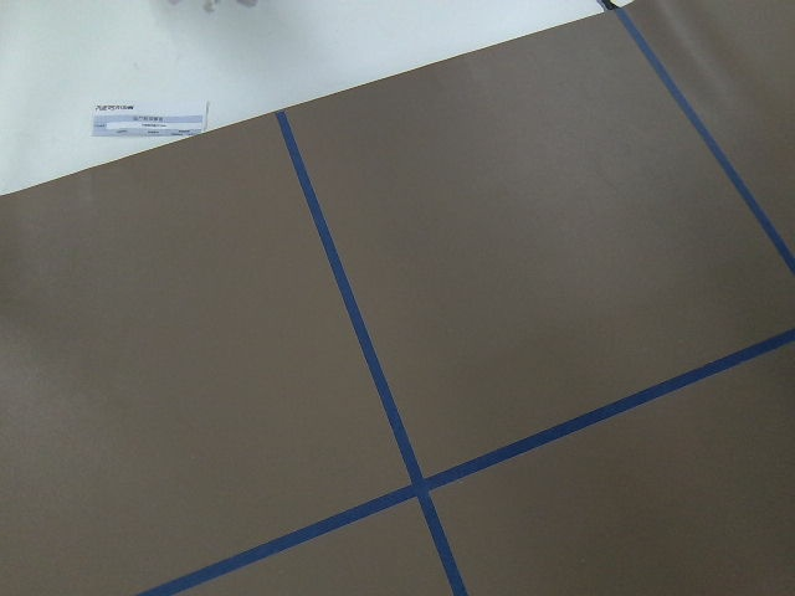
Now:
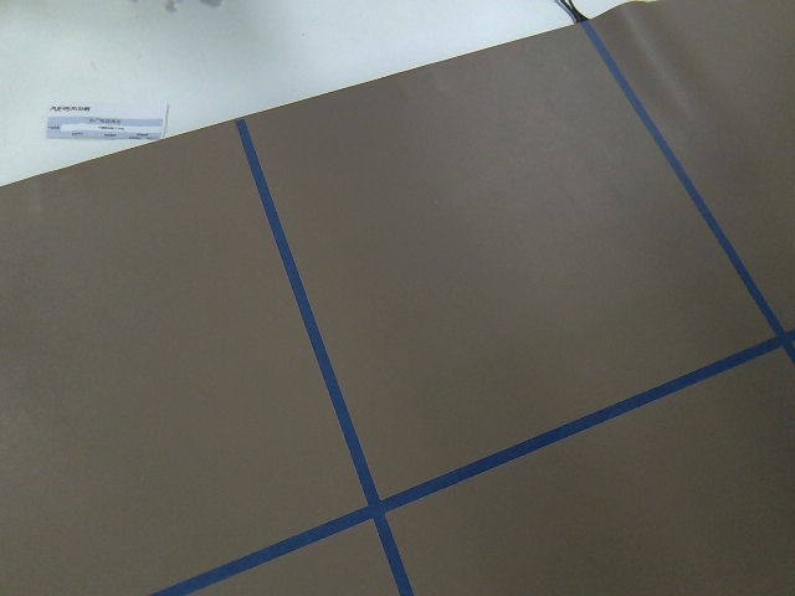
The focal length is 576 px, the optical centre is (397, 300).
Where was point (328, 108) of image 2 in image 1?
[365, 99]
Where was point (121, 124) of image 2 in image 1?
[163, 122]
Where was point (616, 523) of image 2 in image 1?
[661, 502]
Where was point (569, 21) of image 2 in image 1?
[600, 9]
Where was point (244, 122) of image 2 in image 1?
[284, 114]
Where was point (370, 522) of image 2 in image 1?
[414, 500]
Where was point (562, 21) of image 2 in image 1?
[593, 10]
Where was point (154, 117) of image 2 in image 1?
[195, 114]
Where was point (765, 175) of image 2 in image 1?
out of view
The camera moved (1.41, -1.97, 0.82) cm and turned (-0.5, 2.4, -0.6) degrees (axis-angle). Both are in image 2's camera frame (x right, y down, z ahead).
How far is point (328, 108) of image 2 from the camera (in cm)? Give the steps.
Match in image 1: (365, 99)
Lens distortion: small
Without the rotation = (365, 99) rotated by (0.5, -2.4, 0.6) degrees = (343, 92)
Disparity in y = 92 − 108 = -16 px
Pixels from centre = 92 − 300 = -208 px
Depth = (focal length × move down − pixels from centre × move ahead) ÷ disparity = (576 × (-1.97) − (-208) × 0.82) ÷ (-16) = (-1134.72 − (-170.56)) ÷ (-16) = -964.16 ÷ (-16) = 60.3 cm
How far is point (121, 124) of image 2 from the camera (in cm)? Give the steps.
Match in image 1: (163, 122)
Lens distortion: small
Without the rotation = (163, 122) rotated by (0.5, -2.4, 0.6) degrees = (136, 111)
Disparity in x = 136 − 121 = 15 px
Pixels from centre = 136 − 397 = -261 px
Depth = (focal length × move right − pixels from centre × move ahead) ÷ disparity = (576 × 1.41 − (-261) × 0.82) ÷ 15 = (812.16 − (-214.02)) ÷ 15 = 1026.18 ÷ 15 = 68.4 cm
